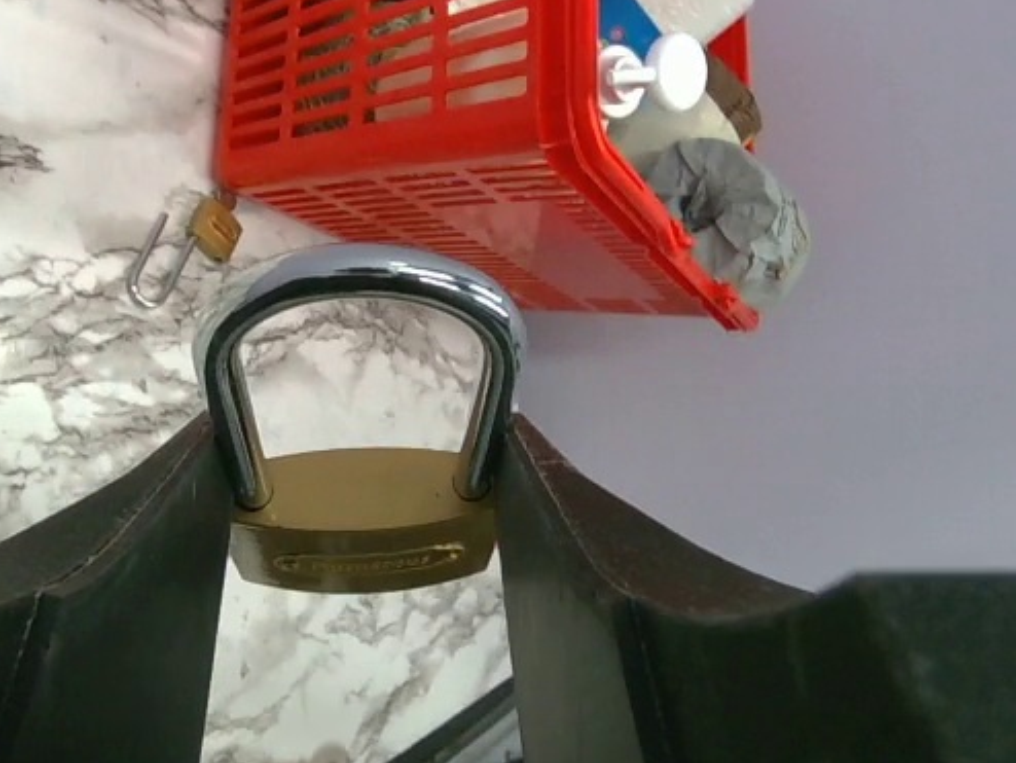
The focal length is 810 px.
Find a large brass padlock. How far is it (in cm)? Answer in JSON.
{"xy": [338, 519], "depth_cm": 15.0}
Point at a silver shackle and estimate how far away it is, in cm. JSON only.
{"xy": [439, 282], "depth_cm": 12.0}
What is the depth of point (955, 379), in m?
0.673
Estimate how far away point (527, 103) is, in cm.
33.2
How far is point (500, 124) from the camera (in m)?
0.343
